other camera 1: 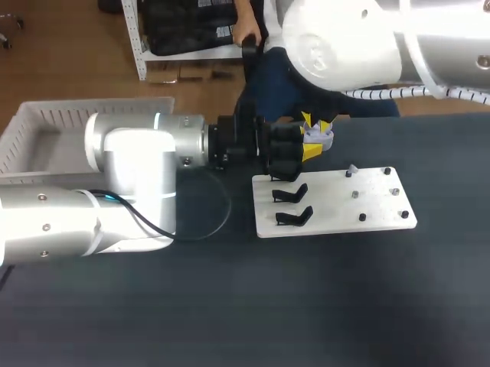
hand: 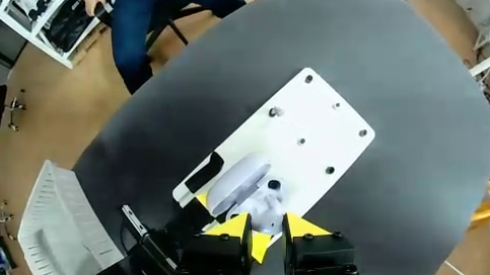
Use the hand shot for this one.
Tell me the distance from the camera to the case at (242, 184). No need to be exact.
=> About 128 millimeters
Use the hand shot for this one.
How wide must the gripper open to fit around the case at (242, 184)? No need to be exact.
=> About 21 millimeters
